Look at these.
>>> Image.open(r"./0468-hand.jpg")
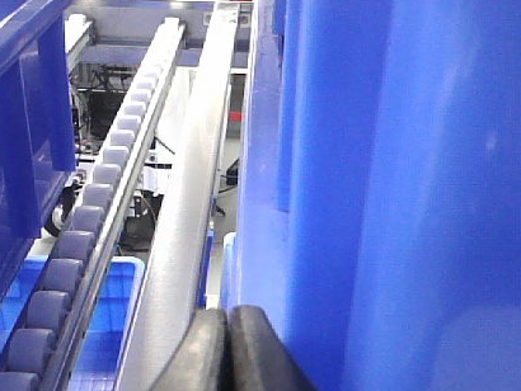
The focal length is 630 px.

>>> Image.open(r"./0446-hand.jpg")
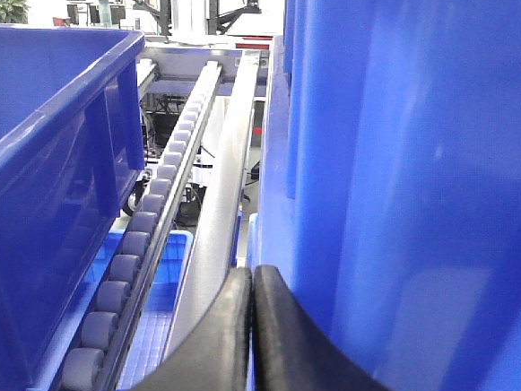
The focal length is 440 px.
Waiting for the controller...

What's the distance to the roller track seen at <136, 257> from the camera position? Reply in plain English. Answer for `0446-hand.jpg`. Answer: Roughly 408 mm from the viewpoint.
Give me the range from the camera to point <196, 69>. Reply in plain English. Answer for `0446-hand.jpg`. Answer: I'd estimate 1000 mm.
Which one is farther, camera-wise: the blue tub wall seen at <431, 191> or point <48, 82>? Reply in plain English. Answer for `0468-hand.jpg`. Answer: Looks like point <48, 82>.
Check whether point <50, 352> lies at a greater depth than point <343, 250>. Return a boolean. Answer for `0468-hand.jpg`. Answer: true
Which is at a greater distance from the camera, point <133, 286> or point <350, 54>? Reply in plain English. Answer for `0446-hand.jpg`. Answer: Point <133, 286> sits farther back.
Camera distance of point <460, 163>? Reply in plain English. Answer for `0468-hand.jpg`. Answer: 89 mm.
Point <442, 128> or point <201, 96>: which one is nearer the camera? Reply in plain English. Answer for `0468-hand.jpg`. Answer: Pretty sure it's point <442, 128>.
